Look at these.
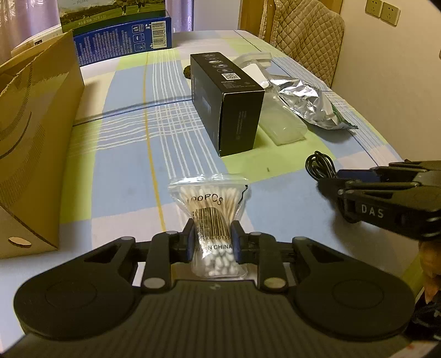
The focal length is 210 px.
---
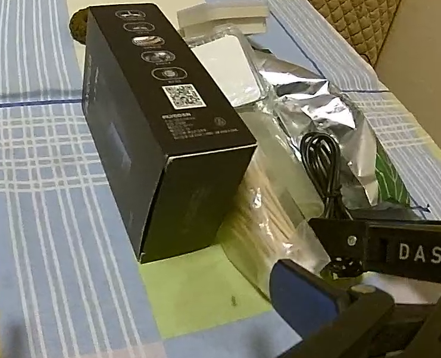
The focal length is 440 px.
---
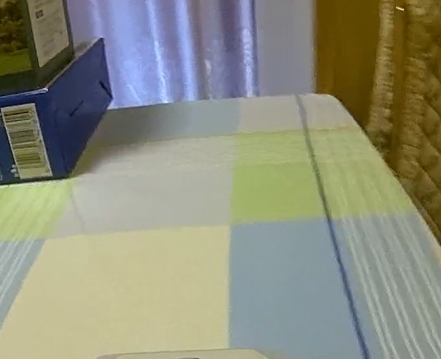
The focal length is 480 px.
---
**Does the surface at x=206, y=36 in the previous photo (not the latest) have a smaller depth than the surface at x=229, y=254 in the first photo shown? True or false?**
false

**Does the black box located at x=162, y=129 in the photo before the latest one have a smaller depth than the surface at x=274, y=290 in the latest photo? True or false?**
true

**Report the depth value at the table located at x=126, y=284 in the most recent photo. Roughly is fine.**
approximately 12 inches

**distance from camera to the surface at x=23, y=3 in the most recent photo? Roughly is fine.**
approximately 15 inches

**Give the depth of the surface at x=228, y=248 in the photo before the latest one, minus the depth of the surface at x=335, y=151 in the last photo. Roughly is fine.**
-9 inches

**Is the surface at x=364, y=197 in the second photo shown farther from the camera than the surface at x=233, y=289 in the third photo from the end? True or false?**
true

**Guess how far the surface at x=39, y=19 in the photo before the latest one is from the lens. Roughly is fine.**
approximately 13 inches

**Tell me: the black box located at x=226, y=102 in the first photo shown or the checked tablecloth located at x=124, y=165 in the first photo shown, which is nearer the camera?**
the black box

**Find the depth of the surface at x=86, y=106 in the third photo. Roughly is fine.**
approximately 21 inches

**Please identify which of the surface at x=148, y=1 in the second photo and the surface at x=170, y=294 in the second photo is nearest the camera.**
the surface at x=170, y=294 in the second photo

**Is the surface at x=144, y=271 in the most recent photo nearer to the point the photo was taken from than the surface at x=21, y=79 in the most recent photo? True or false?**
true

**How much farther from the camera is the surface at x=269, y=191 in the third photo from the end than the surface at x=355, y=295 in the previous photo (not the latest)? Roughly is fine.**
4 inches

